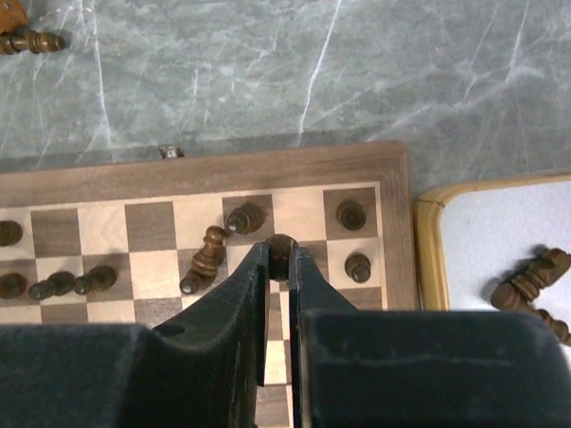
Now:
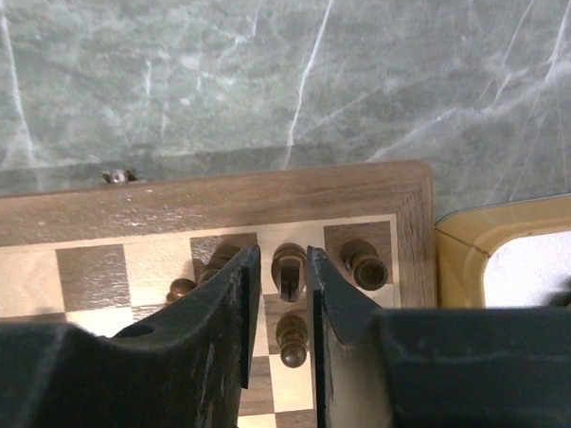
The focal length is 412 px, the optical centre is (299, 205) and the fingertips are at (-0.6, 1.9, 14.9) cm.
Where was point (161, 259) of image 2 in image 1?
[200, 213]
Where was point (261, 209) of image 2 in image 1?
[276, 176]
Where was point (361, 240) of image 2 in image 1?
[352, 201]
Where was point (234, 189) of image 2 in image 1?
[255, 161]
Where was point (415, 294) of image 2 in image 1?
[395, 246]
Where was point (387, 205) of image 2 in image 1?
[372, 175]
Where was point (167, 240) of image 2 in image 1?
[205, 199]
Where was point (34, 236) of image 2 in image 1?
[110, 194]
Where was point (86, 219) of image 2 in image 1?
[148, 182]
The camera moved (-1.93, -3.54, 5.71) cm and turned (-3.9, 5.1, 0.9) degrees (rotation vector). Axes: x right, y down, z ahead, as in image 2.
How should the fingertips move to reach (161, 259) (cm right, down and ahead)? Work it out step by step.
In image 1: (200, 213)
Lens distortion: small
With the camera's turn undone = (200, 213) rotated by (3.9, -5.1, -0.9) degrees = (160, 187)
Shift in y = 187 − 259 = -72 px
Pixels from centre = 187 − 205 = -18 px
Depth = (focal length × move down − pixels from centre × move ahead) / shift = (412 × (-3.54) − (-18) × 5.71) / (-72) = (-1458.48 − (-102.78)) / (-72) = -1355.7 / (-72) = 18.8 cm
Right of the camera = (x − centre x) × depth / focal length = (161 − 299) × 18.8 / 412 = -6.3 cm
Down from the camera = (y − centre y) × depth / focal length = (259 − 205) × 18.8 / 412 = 2.5 cm
From the fingertips = (right, down, depth) − fingertips = (-6.3, 2.5, 18.8) − (-0.6, 1.9, 14.9) = (-5.7, 0.6, 3.9) cm
Between the fingers? no
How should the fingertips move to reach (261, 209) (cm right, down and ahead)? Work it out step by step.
In image 1: (276, 176)
Lens distortion: small
With the camera's turn undone = (276, 176) rotated by (3.9, -5.1, -0.9) degrees = (238, 148)
Shift in y = 148 − 209 = -61 px
Pixels from centre = 148 − 205 = -57 px
Depth = (focal length × move down − pixels from centre × move ahead) / shift = (412 × (-3.54) − (-57) × 5.71) / (-61) = (-1458.48 − (-325.47)) / (-61) = -1133.01 / (-61) = 18.6 cm
Right of the camera = (x − centre x) × depth / focal length = (261 − 299) × 18.6 / 412 = -1.7 cm
Down from the camera = (y − centre y) × depth / focal length = (209 − 205) × 18.6 / 412 = 0.2 cm
From the fingertips = (right, down, depth) − fingertips = (-1.7, 0.2, 18.6) − (-0.6, 1.9, 14.9) = (-1.1, -1.7, 3.7) cm
Between the fingers? no
